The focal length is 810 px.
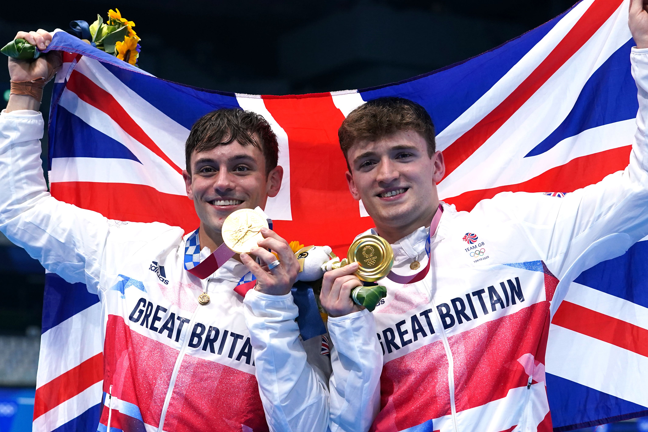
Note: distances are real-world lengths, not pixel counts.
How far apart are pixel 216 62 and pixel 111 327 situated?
11839mm

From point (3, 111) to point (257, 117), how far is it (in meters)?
0.93

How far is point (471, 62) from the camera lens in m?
3.29

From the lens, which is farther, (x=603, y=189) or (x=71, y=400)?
(x=71, y=400)

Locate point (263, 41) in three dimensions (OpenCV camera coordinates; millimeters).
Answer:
(-1010, -2912, 13683)

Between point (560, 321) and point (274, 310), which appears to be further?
point (560, 321)

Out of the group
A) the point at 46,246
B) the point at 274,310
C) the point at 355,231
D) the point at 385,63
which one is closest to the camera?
the point at 274,310

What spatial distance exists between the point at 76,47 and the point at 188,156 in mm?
685

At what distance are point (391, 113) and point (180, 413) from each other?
3.78 feet

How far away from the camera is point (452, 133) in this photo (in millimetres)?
3331

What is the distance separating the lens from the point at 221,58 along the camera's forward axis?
1408 centimetres

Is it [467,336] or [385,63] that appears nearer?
[467,336]

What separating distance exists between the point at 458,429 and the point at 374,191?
77 cm

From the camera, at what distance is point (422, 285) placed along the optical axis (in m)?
2.52

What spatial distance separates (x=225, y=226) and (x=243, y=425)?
0.63m

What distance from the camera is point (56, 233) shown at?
112 inches

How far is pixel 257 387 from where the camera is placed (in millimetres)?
2538

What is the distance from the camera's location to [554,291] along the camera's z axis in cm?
249

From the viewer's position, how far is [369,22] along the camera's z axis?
11.9 m

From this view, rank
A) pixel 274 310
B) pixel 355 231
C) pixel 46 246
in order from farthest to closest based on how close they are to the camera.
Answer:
pixel 355 231 > pixel 46 246 > pixel 274 310

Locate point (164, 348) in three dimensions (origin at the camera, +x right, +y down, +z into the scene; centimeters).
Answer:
(-51, 42, 258)

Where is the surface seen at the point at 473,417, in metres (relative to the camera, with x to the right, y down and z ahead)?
(0.43, 0.58, 2.34)

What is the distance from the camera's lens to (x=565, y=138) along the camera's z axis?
121 inches
